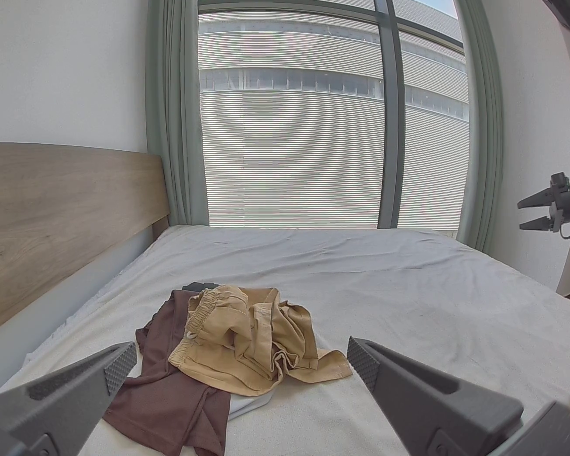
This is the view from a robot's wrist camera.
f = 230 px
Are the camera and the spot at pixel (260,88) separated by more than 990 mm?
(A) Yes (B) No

A

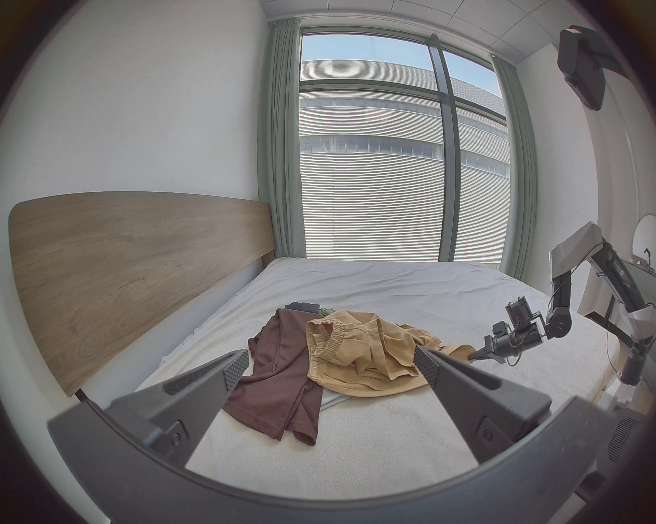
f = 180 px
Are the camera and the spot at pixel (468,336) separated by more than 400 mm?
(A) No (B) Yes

B

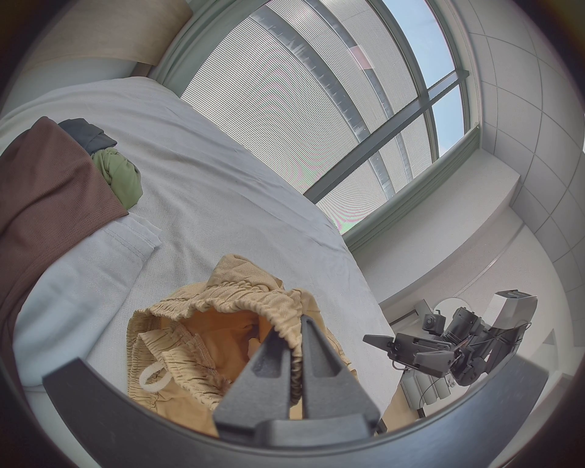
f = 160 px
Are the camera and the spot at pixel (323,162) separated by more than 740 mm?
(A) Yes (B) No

A

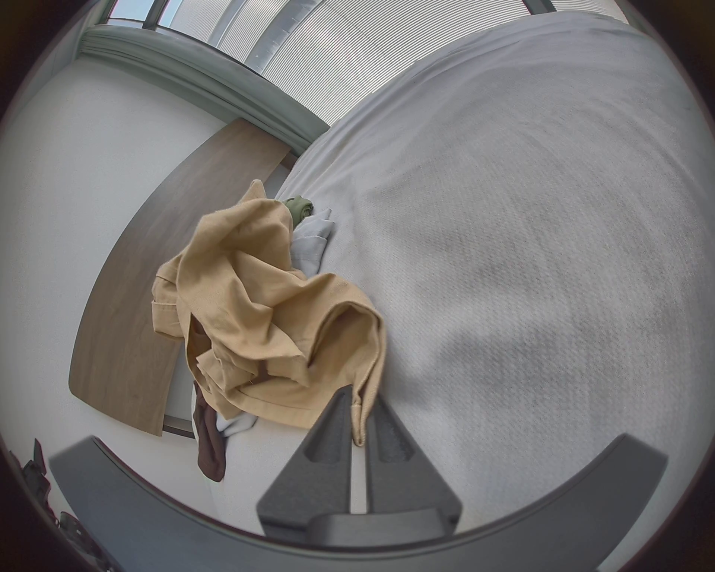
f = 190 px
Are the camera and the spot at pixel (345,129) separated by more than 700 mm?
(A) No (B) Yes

A

